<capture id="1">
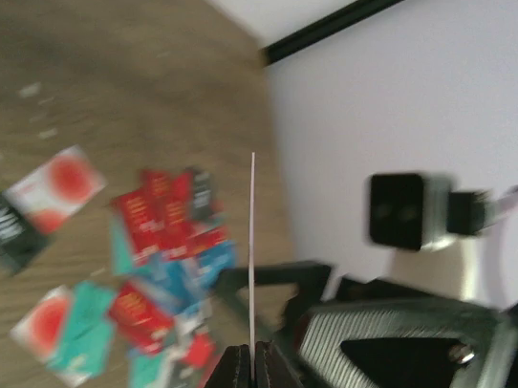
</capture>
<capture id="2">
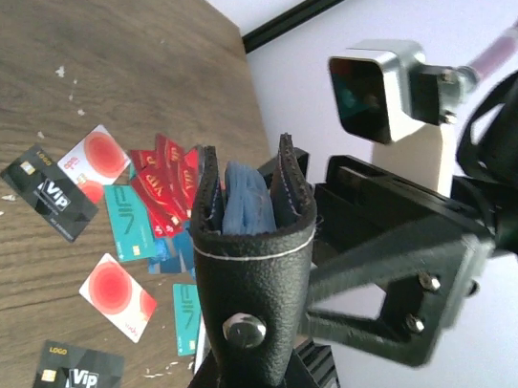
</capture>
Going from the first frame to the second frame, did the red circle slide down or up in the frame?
Down.
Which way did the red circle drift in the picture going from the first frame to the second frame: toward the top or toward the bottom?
Toward the bottom.
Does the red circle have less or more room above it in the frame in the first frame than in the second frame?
Less.
